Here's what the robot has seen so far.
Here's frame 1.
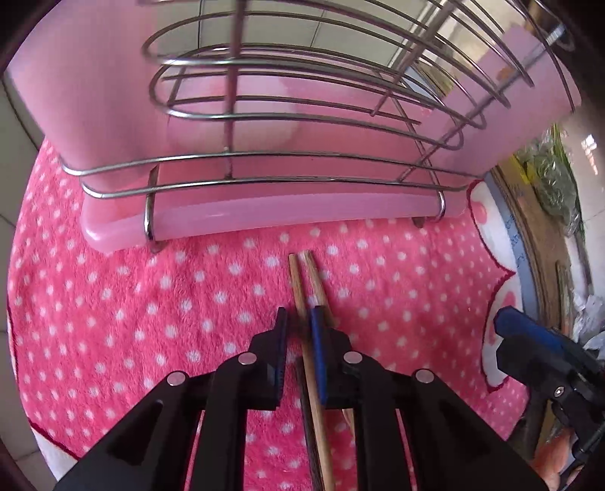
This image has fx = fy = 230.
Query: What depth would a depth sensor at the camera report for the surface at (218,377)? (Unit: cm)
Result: 6.8
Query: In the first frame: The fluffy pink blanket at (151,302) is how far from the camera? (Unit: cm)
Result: 10.7
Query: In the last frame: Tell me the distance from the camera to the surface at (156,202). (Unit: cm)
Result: 8.9
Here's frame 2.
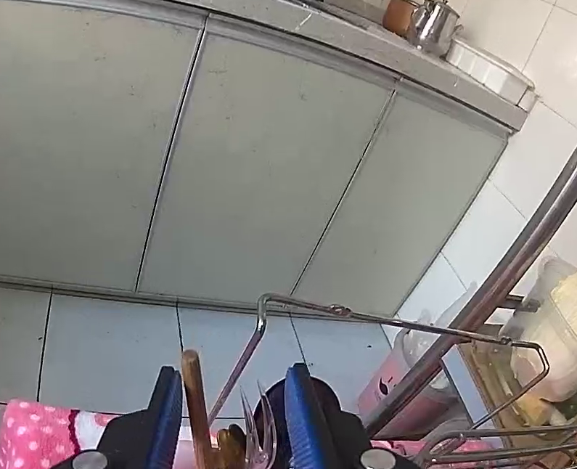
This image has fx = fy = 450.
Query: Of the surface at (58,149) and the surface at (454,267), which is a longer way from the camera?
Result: surface at (454,267)
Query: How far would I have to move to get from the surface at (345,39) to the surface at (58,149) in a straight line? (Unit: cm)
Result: 56.9
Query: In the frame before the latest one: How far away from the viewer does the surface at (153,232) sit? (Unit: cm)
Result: 8.8
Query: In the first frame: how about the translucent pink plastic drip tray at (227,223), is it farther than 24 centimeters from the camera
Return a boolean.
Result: false
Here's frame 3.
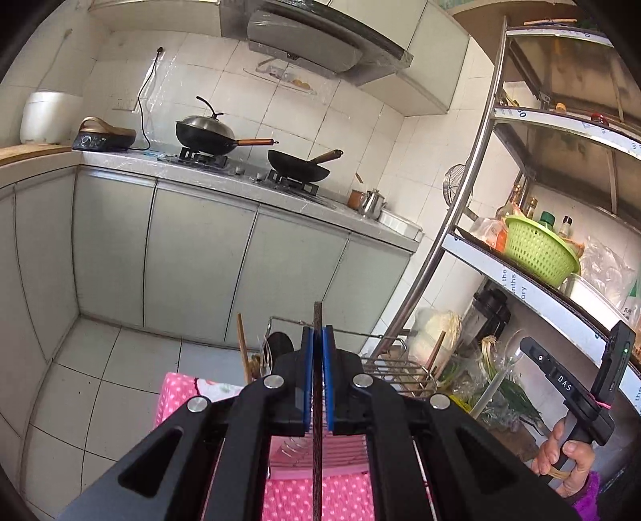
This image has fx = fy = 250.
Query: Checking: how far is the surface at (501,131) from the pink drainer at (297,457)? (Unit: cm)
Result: 89.9
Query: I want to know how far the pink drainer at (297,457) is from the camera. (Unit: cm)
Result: 28.8
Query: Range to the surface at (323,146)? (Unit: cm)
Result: 134.7
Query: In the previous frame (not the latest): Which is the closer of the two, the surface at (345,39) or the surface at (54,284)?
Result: surface at (345,39)
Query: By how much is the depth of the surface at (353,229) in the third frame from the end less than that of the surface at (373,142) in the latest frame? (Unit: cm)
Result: 126.8
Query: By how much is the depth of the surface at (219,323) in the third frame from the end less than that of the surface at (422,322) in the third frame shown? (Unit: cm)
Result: 51.0
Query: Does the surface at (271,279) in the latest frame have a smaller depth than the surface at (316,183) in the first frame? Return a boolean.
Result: false
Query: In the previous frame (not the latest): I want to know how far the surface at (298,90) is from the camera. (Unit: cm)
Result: 81.6
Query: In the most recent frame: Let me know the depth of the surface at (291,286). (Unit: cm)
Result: 104.8
